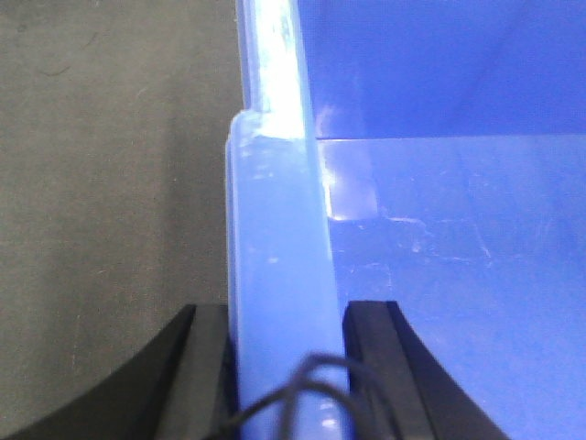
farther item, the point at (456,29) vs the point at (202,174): the point at (202,174)
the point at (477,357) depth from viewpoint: 27 centimeters
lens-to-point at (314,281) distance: 10 centimeters
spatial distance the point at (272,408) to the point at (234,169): 5 centimeters
